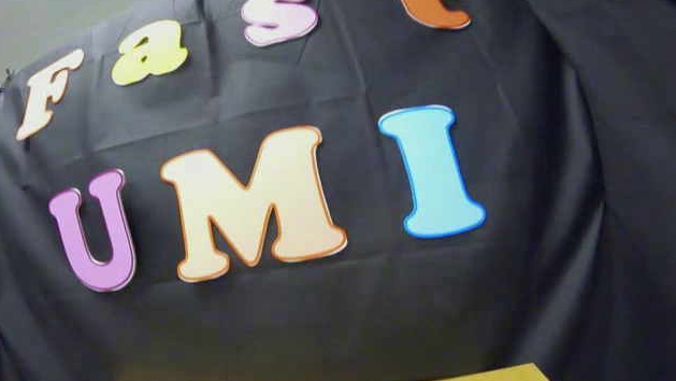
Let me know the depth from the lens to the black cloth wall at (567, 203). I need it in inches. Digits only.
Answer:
27.0
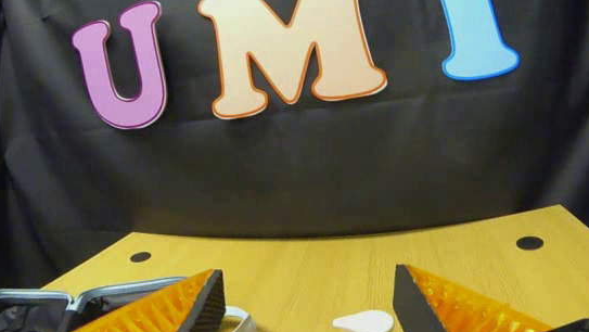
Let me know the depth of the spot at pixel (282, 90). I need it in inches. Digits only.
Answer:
27.5
